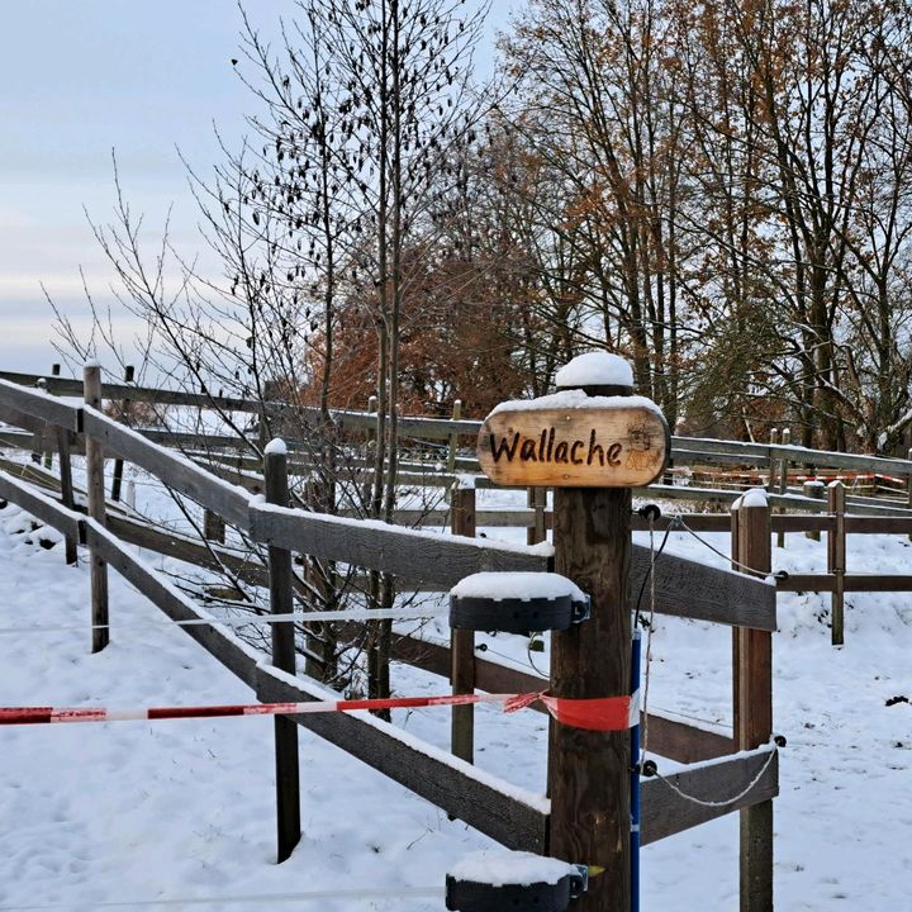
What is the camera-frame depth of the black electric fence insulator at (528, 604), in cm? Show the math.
Edges: (449, 604), (590, 604)
True span parallel to the image plane: about 30.4 cm
Span in pixels = 590 - 449 = 141 px
Focal length: about 1100 px
Distance from the camera = focal length * true span / span in pixels = 1100 * 30.4 / 141 = 237.2 cm
